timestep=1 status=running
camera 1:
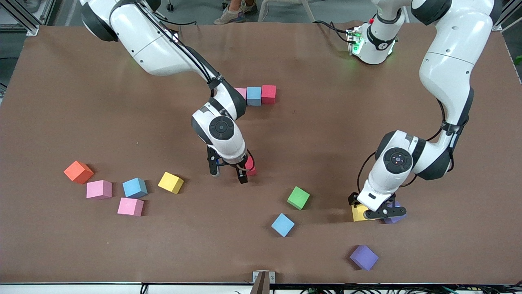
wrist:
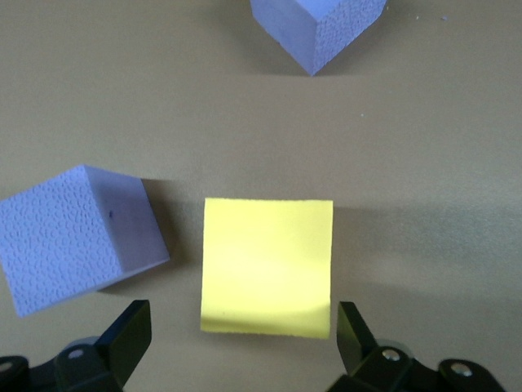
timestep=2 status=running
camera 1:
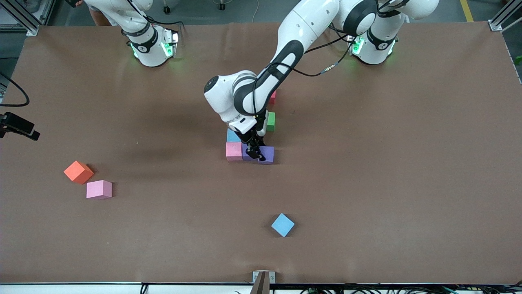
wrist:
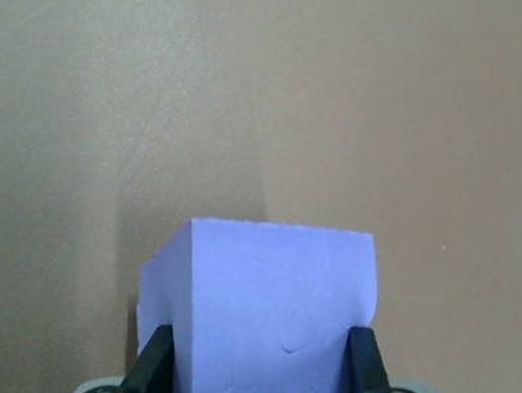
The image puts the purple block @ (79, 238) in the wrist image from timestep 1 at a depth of 15.7 cm.
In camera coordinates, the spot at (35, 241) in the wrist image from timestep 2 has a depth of 19.6 cm.
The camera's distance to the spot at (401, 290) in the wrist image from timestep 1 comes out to 19.7 cm.
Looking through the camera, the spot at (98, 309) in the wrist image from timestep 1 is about 21.5 cm away.
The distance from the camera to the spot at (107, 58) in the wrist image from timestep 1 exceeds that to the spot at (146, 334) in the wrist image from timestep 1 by 7.8 cm.
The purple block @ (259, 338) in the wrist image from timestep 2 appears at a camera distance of 13.7 cm.
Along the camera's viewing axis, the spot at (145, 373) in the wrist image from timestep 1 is 20.9 cm out.
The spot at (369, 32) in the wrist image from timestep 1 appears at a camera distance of 20.8 cm.
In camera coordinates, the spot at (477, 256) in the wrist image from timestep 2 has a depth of 25.8 cm.
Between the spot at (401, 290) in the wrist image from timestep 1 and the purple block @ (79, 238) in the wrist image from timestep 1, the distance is 18.7 cm.
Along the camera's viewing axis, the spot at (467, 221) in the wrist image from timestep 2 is 26.3 cm out.
